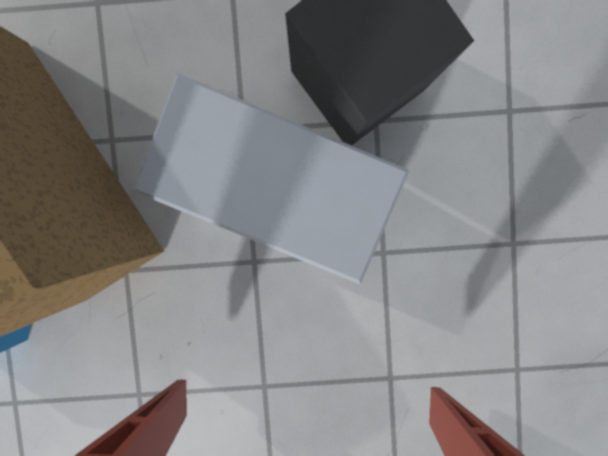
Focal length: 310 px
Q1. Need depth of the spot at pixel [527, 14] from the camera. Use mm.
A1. 129 mm.

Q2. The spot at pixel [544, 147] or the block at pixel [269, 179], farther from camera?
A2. The spot at pixel [544, 147].

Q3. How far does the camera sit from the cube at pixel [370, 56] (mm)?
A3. 91 mm.

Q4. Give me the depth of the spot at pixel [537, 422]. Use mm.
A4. 140 mm.

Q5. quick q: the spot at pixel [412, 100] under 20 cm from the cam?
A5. Yep.

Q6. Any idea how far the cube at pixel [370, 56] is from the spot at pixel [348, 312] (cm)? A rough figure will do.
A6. 10 cm.

